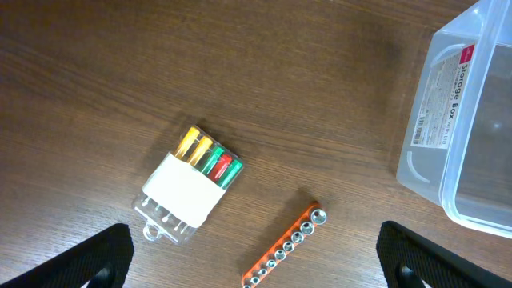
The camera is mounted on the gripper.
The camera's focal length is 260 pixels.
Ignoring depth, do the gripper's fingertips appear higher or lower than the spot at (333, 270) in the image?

higher

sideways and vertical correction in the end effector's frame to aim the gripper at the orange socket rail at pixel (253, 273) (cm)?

0.4 cm left, 17.2 cm down

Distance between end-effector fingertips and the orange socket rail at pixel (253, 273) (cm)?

20.7 cm

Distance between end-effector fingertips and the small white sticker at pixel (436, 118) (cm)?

19.8 cm

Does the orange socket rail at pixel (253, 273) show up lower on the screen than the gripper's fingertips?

yes

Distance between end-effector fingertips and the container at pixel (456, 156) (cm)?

16.2 cm

